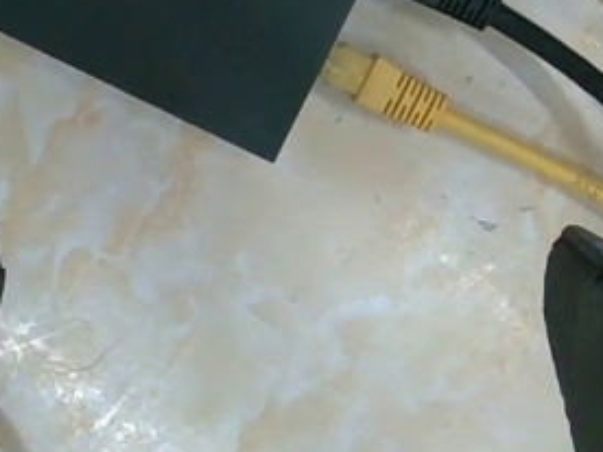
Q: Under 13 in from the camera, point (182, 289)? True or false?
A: True.
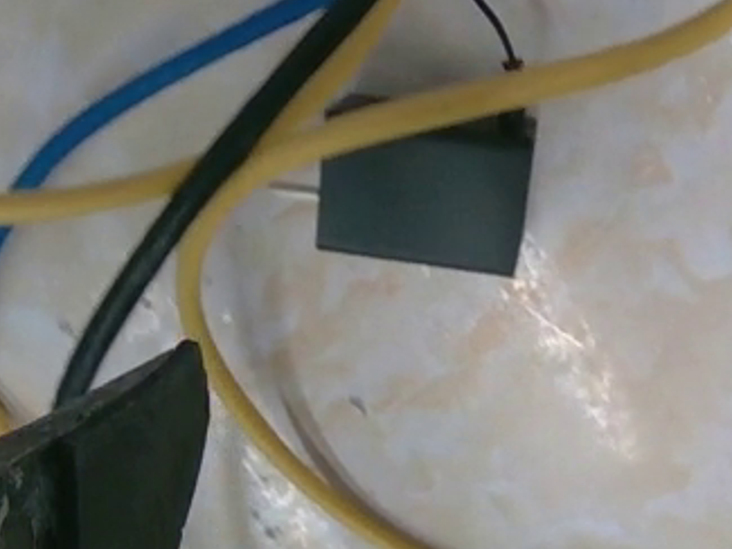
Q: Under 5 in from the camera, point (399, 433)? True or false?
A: False.
